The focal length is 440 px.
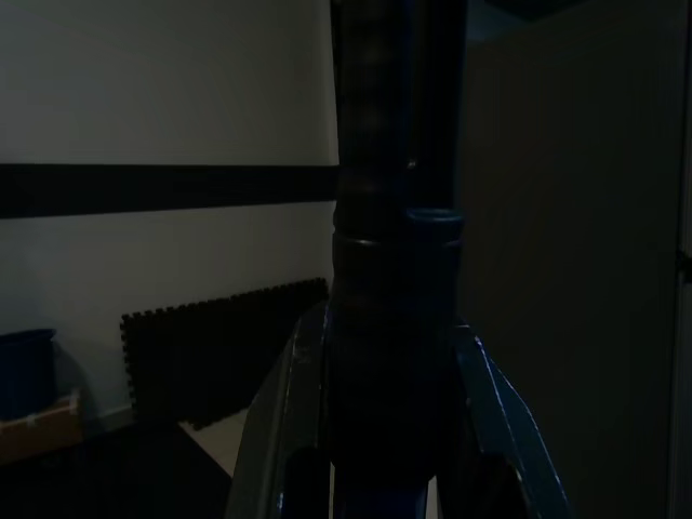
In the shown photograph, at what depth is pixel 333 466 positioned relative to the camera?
0.07 metres

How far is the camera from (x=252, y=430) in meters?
0.07

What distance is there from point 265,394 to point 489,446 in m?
0.04

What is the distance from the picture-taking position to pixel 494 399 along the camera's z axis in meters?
0.07

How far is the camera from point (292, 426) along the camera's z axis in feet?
0.21

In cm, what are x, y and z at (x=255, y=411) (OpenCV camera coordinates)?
(-1.6, 2.5, 7.0)

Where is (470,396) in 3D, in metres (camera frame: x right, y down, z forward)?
(0.018, 0.021, 0.067)

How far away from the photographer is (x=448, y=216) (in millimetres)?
65

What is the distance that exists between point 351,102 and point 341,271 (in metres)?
0.03

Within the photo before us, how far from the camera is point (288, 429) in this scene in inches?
2.50

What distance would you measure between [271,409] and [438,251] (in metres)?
0.04

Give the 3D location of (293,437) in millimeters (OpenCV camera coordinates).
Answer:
(-9, 26, 62)

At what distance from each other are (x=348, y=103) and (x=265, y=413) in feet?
0.16

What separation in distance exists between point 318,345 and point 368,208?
0.03m

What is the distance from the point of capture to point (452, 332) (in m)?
0.08

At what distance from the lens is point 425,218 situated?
0.209 feet

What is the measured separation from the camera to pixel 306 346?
0.252ft
